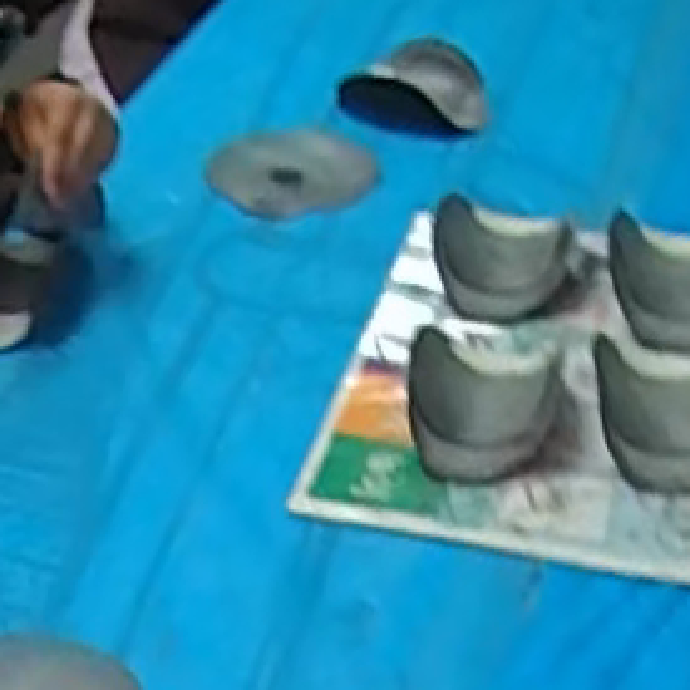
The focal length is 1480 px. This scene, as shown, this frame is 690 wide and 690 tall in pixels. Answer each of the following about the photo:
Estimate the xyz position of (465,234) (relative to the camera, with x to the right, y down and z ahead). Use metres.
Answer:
(0.101, -0.092, 1.256)

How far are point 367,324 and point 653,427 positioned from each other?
24.2 cm

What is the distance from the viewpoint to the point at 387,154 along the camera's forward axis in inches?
56.76

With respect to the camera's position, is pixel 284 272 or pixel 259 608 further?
pixel 284 272

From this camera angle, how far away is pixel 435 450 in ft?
3.27

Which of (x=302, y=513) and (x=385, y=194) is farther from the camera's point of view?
(x=385, y=194)

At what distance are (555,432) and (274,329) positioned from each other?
25.6cm

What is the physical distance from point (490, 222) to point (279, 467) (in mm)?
364

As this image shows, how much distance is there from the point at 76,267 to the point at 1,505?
0.28 metres

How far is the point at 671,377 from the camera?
1083 mm

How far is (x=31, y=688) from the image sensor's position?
2.701 ft

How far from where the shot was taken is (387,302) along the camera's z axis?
1182mm

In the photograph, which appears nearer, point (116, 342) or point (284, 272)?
point (116, 342)

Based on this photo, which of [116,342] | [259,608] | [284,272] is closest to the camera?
[259,608]

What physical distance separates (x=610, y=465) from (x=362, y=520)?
0.596 ft

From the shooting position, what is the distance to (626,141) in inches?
58.80

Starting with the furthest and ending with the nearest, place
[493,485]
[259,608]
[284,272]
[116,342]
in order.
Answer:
[284,272] → [116,342] → [493,485] → [259,608]

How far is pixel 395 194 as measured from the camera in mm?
1338

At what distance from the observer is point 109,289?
118.6 centimetres

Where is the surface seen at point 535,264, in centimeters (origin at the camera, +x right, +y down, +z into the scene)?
(15.6, -6.5, 122.8)

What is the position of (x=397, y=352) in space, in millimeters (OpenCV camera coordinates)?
(40, 6, 1141)

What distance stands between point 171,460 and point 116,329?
0.17 metres

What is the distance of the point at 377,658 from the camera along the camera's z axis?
0.85 metres
